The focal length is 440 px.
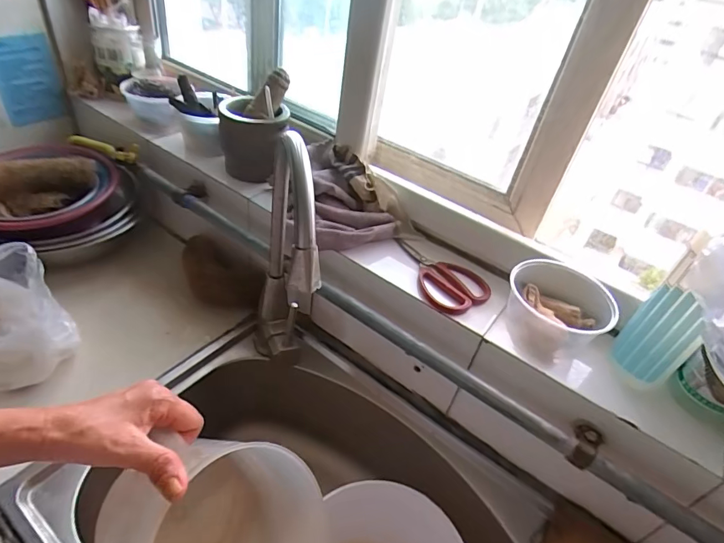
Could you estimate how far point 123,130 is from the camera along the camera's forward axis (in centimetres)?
79.1

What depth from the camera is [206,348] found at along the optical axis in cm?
65.4

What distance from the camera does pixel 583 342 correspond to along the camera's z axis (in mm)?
486

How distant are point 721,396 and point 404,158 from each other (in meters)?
0.468

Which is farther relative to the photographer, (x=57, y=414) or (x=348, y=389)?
(x=348, y=389)

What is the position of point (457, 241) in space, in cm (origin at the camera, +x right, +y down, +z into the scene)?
(13.8, -4.4, 63.7)

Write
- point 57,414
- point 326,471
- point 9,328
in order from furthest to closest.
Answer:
point 326,471 > point 9,328 > point 57,414

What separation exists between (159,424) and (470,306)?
0.357m

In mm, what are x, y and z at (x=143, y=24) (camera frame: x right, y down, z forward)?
(-395, -446, 792)

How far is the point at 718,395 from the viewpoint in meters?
0.418

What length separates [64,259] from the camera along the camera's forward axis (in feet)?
2.220

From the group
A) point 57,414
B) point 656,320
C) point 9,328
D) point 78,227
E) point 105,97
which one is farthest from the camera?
point 105,97

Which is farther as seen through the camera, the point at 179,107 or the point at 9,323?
the point at 179,107

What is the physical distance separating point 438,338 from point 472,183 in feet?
0.764

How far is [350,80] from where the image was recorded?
643 millimetres

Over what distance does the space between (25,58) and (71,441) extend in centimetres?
75.0

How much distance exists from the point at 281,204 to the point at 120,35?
1.762 feet

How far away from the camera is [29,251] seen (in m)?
0.597

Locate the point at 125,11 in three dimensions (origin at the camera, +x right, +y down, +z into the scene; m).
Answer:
(-0.419, -0.460, 0.775)

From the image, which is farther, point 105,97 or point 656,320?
point 105,97

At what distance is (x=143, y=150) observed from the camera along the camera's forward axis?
0.764 metres

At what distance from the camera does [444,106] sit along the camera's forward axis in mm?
1034

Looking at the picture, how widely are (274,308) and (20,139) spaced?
1.967 ft
